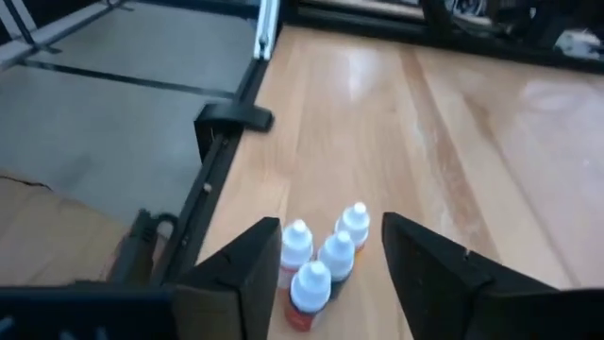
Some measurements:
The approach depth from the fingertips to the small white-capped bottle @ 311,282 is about 1 centimetre.
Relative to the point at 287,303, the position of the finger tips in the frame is higher.
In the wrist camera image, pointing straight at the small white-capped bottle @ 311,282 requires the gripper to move down.
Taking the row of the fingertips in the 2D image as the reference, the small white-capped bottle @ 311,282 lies below it.
